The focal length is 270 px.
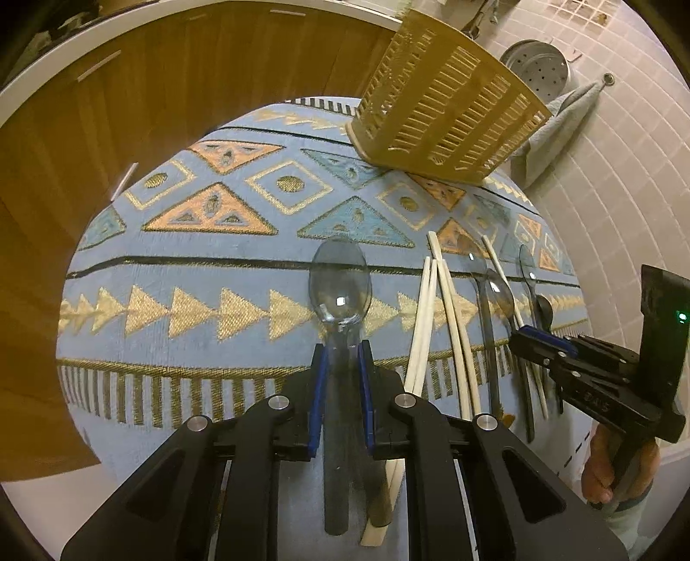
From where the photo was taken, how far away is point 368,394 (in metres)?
0.086

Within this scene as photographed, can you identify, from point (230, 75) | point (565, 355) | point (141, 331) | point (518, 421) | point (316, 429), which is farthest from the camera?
point (230, 75)

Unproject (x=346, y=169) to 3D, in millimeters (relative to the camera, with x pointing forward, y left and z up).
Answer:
(209, 0, 98)

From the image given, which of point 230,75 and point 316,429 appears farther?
point 230,75

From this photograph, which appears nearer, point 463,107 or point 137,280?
point 137,280

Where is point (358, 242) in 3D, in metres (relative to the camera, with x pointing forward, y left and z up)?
(0.180, -0.009, 0.030)

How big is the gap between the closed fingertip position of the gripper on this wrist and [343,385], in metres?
0.018

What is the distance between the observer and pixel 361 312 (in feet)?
0.501

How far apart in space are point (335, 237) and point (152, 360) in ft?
0.442

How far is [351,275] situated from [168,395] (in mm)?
124

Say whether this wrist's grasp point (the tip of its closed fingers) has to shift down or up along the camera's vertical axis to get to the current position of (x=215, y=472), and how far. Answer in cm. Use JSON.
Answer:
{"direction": "down", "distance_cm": 1.9}

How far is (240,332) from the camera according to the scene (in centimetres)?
12.9

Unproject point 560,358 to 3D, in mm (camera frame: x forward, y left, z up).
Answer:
(140, -156, -53)

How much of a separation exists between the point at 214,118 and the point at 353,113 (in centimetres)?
120.3

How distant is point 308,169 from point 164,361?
0.549 feet

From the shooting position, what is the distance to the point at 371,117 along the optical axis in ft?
0.659

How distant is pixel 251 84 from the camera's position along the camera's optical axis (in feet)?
2.911

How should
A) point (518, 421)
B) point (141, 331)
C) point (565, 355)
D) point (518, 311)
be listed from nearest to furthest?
point (141, 331)
point (565, 355)
point (518, 421)
point (518, 311)

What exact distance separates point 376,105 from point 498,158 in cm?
16.5

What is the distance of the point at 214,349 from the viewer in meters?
0.120

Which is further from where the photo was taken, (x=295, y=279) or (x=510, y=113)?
(x=510, y=113)

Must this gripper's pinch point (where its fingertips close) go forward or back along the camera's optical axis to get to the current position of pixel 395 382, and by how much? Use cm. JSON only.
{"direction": "back", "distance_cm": 3.8}

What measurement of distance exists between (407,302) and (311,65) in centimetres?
117.9

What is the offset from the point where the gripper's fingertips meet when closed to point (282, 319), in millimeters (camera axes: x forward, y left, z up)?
(9, 34, 16)

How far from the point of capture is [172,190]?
144 mm

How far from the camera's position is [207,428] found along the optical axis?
0.061 meters

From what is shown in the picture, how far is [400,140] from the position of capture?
0.677ft
